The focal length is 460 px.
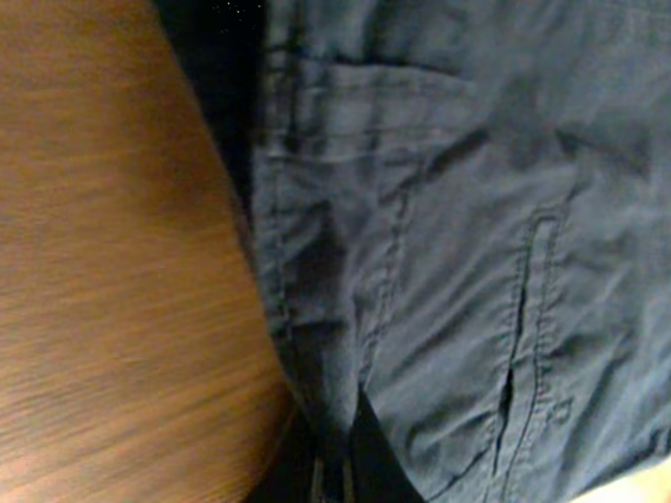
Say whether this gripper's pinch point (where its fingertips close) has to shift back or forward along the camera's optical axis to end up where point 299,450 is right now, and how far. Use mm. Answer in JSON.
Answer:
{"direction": "back", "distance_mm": 28}

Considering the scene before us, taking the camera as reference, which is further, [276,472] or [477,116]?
[477,116]

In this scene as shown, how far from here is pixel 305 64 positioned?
112mm

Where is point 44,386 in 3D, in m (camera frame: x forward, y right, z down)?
(0.108, -0.069, 0.032)

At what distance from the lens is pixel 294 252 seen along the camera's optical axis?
0.409 feet

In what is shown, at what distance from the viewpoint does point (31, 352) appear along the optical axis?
0.342 feet

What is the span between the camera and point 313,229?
0.13 metres

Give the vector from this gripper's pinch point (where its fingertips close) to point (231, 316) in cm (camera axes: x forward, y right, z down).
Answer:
(3.3, -2.9, -1.6)

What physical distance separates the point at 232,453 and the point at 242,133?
97 mm

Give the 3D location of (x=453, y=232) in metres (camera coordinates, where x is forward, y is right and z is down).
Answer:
(0.147, 0.038, -0.006)

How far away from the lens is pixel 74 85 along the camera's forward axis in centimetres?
9.5

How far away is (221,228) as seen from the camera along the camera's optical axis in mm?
119

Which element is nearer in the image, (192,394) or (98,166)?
(98,166)

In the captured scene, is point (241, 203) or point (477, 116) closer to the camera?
point (241, 203)

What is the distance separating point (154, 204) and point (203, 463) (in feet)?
0.26

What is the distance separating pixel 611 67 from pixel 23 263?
19.5 cm

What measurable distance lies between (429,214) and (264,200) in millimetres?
52

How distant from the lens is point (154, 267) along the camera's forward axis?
113mm

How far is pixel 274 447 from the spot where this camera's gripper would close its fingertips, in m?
0.07

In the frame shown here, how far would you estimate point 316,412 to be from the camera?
0.08m

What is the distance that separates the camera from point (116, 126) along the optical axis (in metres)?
0.10

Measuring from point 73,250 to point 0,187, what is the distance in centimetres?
1.9

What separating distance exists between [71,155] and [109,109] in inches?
0.51

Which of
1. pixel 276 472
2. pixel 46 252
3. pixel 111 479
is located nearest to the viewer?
pixel 276 472

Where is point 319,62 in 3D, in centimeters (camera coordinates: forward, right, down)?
(11.3, -0.4, -4.7)

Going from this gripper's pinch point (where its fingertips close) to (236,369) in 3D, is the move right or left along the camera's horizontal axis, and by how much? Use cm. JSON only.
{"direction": "left", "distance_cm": 2.8}

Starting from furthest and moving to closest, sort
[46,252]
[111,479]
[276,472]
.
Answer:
[111,479] → [46,252] → [276,472]
